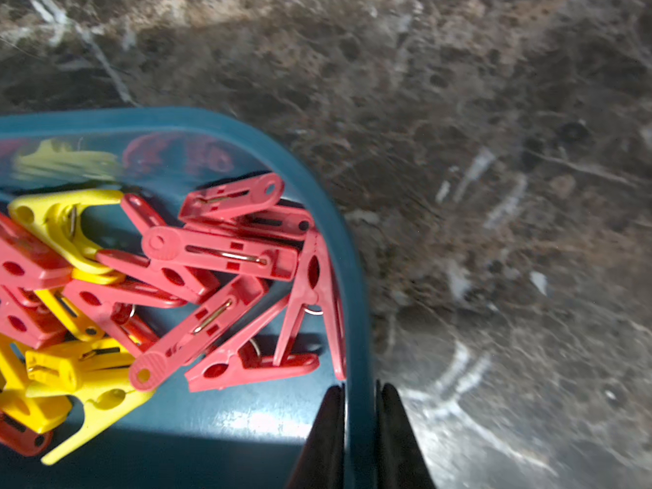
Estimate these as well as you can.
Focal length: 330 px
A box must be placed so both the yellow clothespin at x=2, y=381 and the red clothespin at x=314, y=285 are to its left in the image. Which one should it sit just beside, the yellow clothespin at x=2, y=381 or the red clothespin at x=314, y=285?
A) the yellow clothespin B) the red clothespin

B)

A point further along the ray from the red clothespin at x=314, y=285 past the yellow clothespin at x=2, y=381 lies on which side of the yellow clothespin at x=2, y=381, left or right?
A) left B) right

A)

